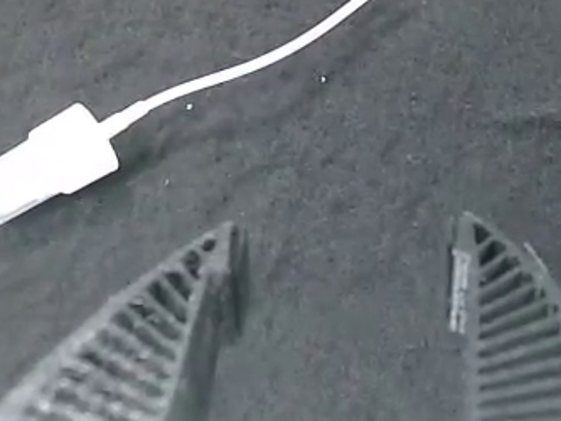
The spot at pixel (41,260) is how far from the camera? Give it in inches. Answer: 10 inches
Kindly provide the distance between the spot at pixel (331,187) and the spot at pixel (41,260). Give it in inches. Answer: 4 inches
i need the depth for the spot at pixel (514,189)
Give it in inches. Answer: 9 inches
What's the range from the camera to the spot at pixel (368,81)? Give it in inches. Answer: 10 inches
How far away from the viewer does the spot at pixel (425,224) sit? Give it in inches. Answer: 9 inches
